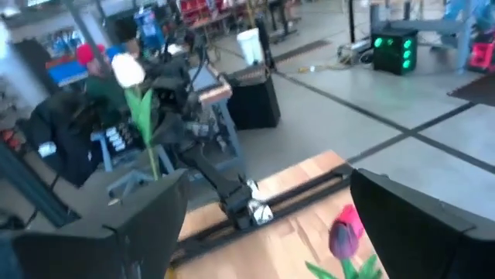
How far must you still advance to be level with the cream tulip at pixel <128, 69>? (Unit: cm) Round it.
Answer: approximately 29 cm
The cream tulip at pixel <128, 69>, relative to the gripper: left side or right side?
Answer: left
